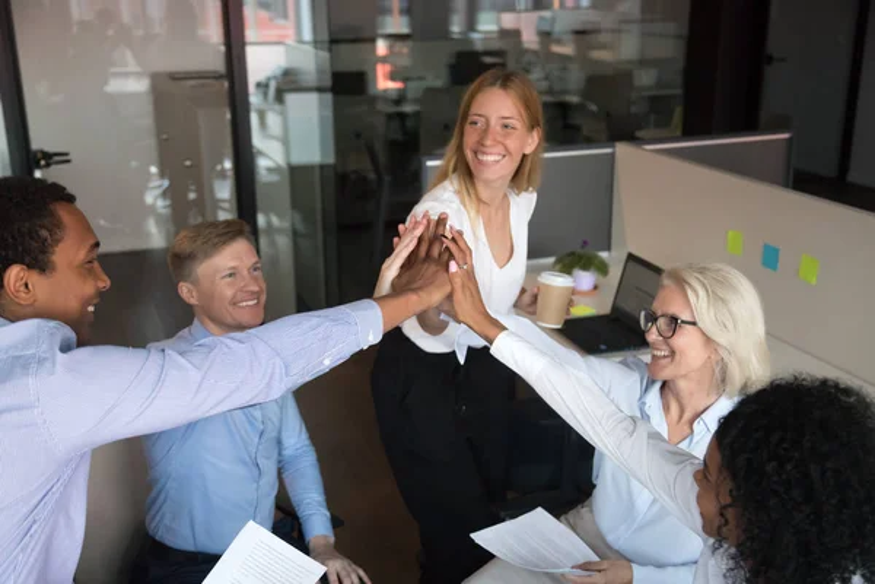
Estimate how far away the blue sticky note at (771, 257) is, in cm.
285.7
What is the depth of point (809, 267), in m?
2.70
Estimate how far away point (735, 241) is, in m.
3.01
